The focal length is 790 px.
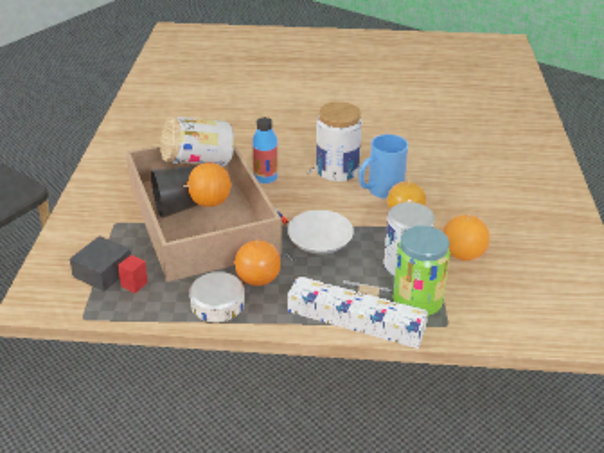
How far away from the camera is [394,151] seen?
1.510 meters

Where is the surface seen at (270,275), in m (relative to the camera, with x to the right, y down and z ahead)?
(-0.050, 0.078, 1.272)

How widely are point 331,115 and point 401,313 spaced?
1.454ft

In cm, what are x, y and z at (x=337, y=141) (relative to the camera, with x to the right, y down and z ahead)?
(6.6, -16.0, 148.1)

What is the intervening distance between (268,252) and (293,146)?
0.431m

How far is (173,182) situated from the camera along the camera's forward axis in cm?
139.1

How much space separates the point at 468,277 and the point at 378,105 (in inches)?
23.40

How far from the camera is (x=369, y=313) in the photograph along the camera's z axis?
47.28 inches

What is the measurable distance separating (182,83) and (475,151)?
2.320 ft

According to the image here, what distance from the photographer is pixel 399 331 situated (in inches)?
46.89

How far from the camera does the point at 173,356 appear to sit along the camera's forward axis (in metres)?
2.275

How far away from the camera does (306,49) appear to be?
6.632ft

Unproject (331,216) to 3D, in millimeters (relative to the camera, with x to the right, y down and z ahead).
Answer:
(53, -18, 1417)

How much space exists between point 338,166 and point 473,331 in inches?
17.29

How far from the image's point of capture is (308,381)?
7.248ft

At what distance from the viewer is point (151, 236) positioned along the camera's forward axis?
1374 mm

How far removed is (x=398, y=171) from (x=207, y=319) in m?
0.469

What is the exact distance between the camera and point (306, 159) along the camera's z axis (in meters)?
1.608
